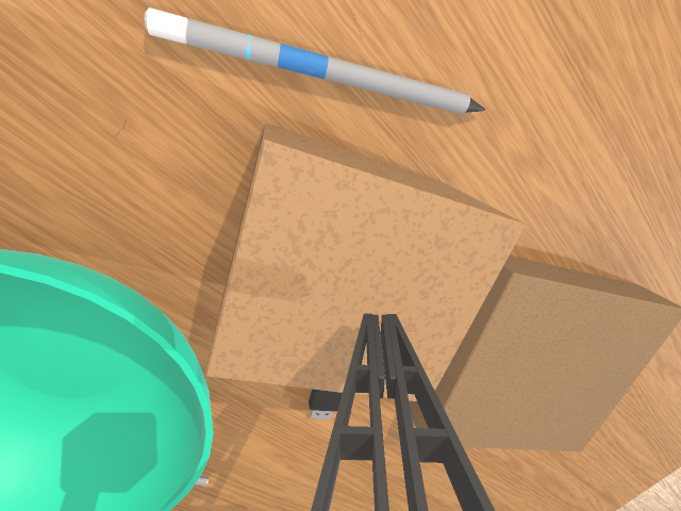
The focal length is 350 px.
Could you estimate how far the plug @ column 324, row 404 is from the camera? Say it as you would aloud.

Twenty-two centimetres.

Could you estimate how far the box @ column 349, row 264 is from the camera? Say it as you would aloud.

Twelve centimetres.

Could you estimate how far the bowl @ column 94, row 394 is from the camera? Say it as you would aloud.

Nineteen centimetres.

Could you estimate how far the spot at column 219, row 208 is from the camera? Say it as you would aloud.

Seventeen centimetres.

